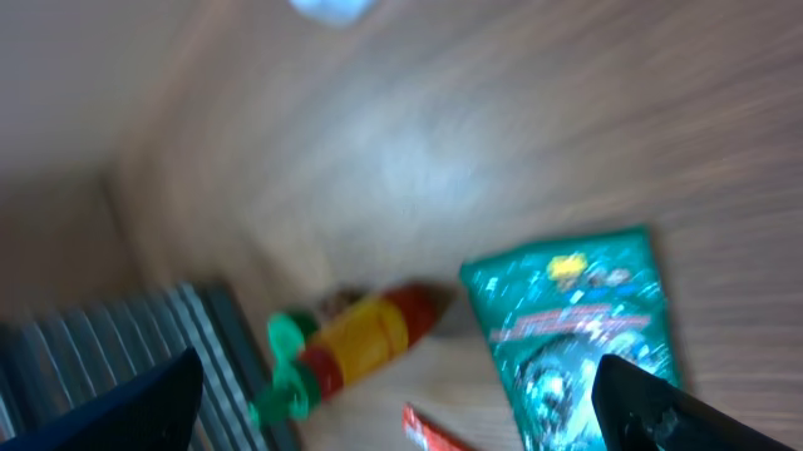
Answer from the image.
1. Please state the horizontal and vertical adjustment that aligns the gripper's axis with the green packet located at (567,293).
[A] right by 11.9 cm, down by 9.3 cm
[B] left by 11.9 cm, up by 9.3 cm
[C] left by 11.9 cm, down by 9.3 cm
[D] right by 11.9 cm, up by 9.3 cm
[A]
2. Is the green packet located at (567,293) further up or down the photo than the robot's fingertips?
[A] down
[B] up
[B]
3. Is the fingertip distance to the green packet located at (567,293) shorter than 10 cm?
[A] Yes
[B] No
[B]
